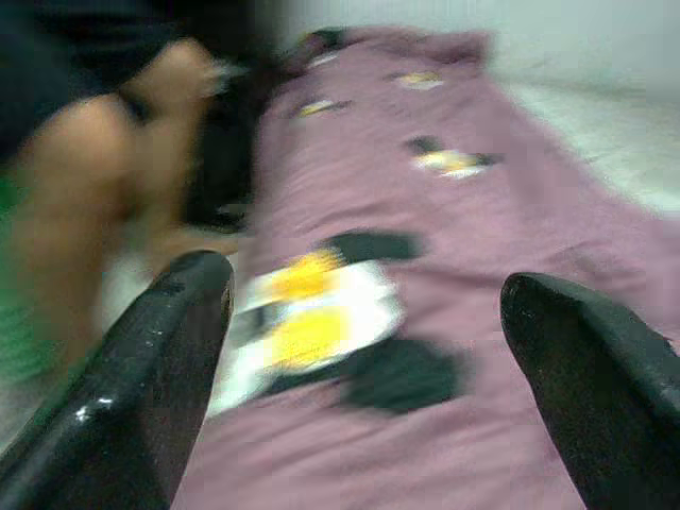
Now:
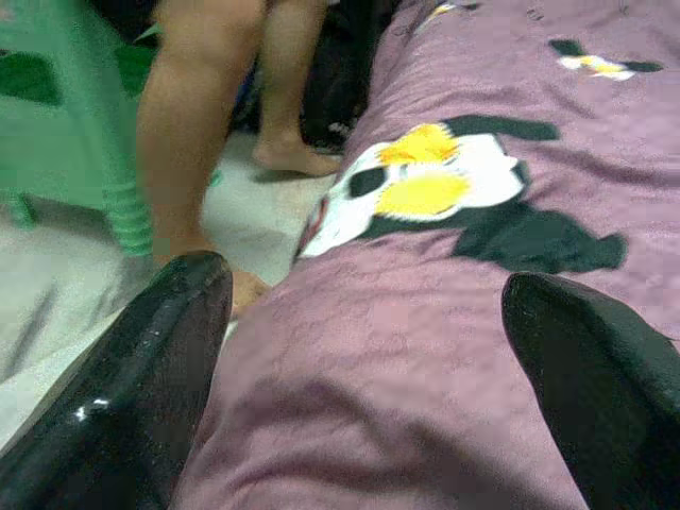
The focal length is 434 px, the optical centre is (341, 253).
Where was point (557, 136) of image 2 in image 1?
[422, 250]
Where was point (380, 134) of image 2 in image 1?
[270, 261]
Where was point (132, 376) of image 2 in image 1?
on the gripper
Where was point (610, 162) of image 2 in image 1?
[467, 273]
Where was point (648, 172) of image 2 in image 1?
[496, 279]
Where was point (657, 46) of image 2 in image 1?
[493, 137]
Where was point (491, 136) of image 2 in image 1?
[369, 260]
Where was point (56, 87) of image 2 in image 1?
out of view
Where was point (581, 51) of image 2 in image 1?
[437, 147]
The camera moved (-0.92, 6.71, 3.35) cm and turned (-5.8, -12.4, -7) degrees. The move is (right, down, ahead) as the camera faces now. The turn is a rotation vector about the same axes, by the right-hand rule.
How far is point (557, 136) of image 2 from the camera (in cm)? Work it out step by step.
In image 1: (422, 250)
Lens distortion: small
Corrected for the turn = (422, 250) rotated by (5.8, 12.4, 7) degrees = (528, 221)
Disparity in y = 221 - 136 = 85 px
Pixels from centre = 221 - 253 = -32 px
Depth = (focal length * move down - pixels from centre * move ahead) / disparity = (434 * 6.71 - (-32) * 3.35) / 85 = (2912.14 - (-107.2)) / 85 = 3019.34 / 85 = 35.5 cm
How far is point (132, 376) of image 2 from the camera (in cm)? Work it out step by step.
In image 1: it moves with the camera, so can't triangulate
Estimated depth: about 5.8 cm
